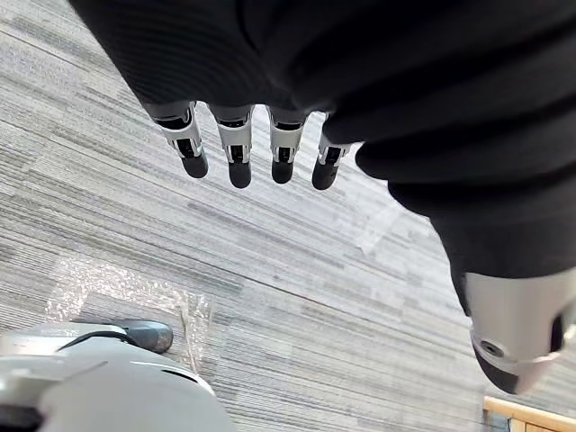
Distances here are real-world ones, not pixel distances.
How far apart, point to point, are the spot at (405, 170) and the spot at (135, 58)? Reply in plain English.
Roughly 75 mm.

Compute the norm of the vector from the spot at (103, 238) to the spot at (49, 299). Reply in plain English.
approx 135 mm

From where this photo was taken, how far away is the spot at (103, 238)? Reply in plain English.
That's 540 mm.

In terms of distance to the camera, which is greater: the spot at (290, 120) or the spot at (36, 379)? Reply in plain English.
My answer is the spot at (36, 379).

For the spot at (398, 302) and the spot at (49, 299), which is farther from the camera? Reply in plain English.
The spot at (398, 302) sits farther back.

